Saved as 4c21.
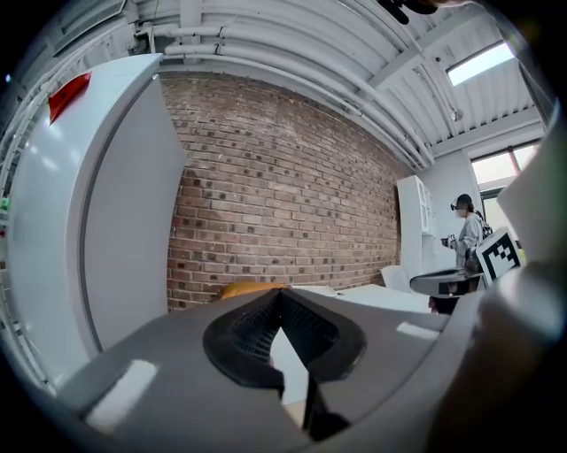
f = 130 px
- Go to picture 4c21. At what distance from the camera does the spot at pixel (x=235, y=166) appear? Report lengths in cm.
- around 77.3 centimeters
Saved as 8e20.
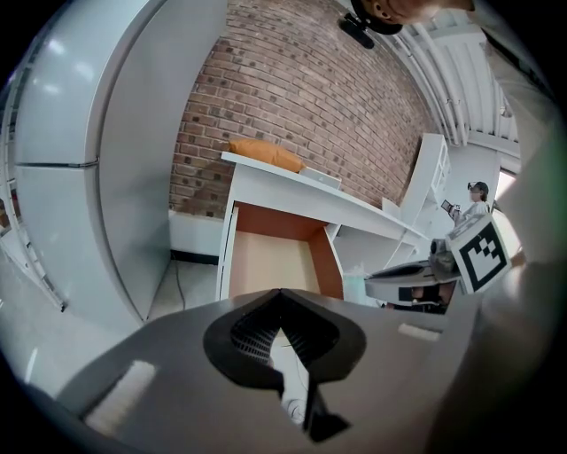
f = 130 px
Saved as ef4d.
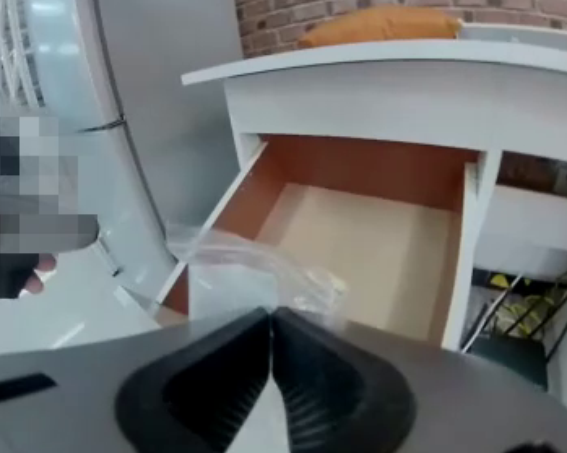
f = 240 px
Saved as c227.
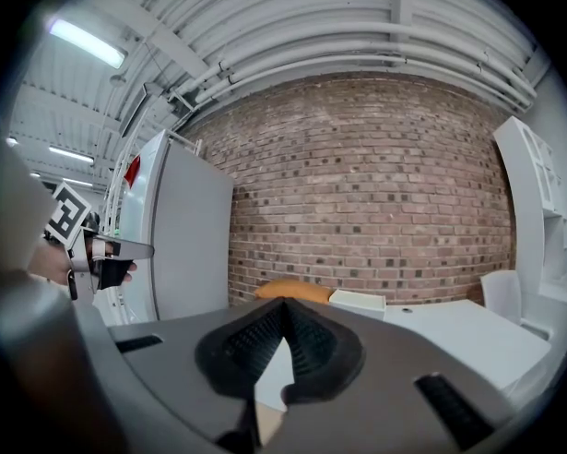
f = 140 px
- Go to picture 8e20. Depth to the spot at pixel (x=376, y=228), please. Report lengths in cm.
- around 47.0 centimeters
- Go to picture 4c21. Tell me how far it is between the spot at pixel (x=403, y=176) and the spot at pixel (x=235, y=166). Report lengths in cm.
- around 250.2 centimeters
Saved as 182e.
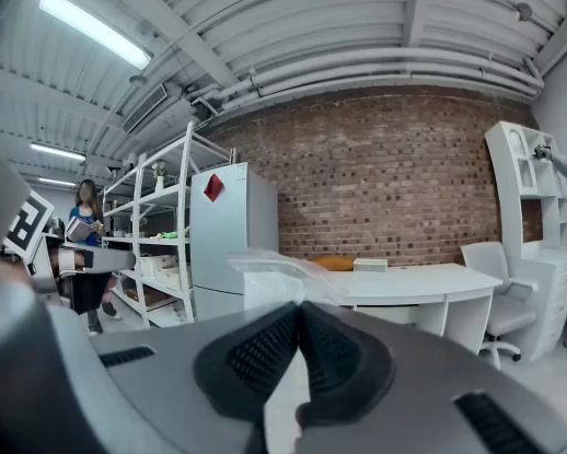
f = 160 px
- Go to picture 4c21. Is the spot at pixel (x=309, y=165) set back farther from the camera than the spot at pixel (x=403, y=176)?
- no
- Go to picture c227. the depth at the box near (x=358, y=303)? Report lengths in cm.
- around 52.0 centimeters
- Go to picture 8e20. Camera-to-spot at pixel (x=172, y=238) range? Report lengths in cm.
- around 73.6 centimeters
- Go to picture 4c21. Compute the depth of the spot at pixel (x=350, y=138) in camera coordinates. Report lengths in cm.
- around 123.1 centimeters
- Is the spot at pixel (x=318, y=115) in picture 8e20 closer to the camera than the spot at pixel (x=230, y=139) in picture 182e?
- yes
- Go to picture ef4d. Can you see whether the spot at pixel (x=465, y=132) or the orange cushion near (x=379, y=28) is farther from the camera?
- the orange cushion near (x=379, y=28)
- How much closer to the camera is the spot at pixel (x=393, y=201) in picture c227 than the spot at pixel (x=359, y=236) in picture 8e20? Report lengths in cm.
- 23.4 centimeters
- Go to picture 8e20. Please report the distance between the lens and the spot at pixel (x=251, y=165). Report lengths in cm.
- around 21.0 centimeters
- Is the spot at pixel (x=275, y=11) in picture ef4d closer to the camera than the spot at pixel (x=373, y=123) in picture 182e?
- yes
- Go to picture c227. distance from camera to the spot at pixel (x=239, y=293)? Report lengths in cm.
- around 92.6 centimeters
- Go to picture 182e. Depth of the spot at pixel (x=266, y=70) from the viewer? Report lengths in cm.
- around 141.2 centimeters
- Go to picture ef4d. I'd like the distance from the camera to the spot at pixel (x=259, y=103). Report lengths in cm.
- around 27.4 centimeters
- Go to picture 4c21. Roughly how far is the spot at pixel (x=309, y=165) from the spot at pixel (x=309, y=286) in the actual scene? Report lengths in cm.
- around 89.2 centimeters
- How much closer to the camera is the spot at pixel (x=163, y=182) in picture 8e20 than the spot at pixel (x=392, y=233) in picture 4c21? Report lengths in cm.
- 83.9 centimeters
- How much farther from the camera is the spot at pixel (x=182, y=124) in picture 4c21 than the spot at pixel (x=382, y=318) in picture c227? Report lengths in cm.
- 23.6 centimeters
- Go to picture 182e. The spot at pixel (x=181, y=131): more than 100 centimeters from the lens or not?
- yes
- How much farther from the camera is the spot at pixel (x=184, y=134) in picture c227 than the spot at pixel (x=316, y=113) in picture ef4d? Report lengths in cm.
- 127.4 centimeters
